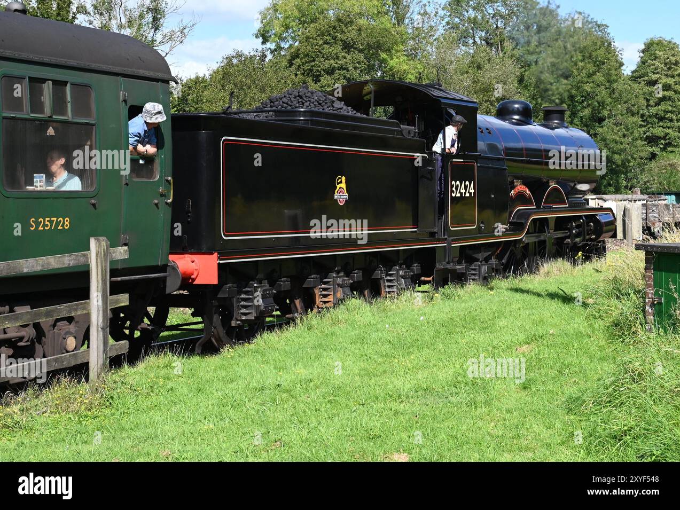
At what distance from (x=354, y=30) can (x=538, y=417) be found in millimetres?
42264

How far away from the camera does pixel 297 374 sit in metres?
7.44

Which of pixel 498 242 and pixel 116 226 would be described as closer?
pixel 116 226

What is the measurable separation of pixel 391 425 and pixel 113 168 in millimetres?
3773

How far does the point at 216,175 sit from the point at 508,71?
4024 cm

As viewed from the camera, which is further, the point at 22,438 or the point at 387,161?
the point at 387,161

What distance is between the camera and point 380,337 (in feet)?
28.7

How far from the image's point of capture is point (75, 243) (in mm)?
7164

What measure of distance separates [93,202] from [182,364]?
203 centimetres

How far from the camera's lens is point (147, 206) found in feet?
26.1

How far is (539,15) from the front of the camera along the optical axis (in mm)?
29123

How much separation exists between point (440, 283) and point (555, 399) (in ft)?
23.9

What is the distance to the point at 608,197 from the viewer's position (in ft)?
88.4

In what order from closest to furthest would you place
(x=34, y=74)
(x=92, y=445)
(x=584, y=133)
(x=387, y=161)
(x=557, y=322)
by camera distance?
(x=92, y=445)
(x=34, y=74)
(x=557, y=322)
(x=387, y=161)
(x=584, y=133)

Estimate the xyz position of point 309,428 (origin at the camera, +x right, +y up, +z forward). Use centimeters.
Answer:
(-24, -132, 584)

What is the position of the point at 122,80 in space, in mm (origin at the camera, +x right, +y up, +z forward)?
(-2166, 1735, 7656)

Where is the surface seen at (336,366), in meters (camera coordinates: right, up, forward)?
(-0.03, -1.11, 7.66)

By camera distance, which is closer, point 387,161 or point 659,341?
point 659,341

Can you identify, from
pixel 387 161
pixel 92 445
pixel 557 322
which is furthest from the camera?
pixel 387 161

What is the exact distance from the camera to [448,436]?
5.56 metres

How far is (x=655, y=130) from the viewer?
52131 mm

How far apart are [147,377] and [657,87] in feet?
133

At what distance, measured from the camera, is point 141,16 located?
25.8m
